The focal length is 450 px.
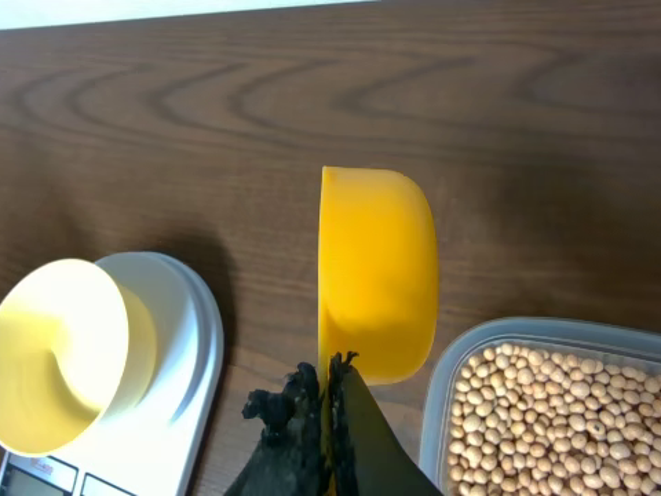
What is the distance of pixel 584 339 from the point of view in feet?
0.709

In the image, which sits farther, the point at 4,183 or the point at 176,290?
the point at 4,183

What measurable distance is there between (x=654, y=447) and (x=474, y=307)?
11.5 cm

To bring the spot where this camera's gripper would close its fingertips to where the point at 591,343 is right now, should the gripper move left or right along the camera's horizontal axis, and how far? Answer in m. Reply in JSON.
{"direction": "right", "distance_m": 0.127}

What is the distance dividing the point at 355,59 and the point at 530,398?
0.292 metres

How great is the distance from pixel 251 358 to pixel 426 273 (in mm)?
233

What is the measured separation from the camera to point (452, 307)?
0.297 m

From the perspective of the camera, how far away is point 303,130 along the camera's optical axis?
1.220ft

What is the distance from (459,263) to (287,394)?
0.783ft

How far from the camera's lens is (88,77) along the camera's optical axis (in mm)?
465

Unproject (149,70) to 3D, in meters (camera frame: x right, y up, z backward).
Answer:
(-0.184, 0.180, -0.443)

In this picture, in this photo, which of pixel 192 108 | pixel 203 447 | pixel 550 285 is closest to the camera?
pixel 550 285

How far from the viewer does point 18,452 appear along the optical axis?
0.252 m

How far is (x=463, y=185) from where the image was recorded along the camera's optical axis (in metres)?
0.322

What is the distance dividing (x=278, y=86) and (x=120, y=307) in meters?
0.235

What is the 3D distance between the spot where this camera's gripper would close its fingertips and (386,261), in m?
0.040

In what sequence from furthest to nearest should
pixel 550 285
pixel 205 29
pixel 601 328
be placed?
pixel 205 29, pixel 550 285, pixel 601 328

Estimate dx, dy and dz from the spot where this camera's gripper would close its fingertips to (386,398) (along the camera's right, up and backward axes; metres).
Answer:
(0.040, -0.063, -0.195)

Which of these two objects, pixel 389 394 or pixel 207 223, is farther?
pixel 207 223

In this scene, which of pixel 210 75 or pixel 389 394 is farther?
pixel 210 75

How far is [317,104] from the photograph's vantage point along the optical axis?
377 millimetres

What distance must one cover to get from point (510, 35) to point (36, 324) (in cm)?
41.3

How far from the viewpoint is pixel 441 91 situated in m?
0.350

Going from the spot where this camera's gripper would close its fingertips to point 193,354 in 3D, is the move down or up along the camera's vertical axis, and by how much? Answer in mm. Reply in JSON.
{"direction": "down", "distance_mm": 37}

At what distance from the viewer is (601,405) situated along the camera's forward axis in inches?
8.62

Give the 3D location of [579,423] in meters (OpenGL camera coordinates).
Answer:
(0.117, -0.083, -0.216)

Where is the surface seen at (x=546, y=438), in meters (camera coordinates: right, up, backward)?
(0.104, -0.092, -0.219)
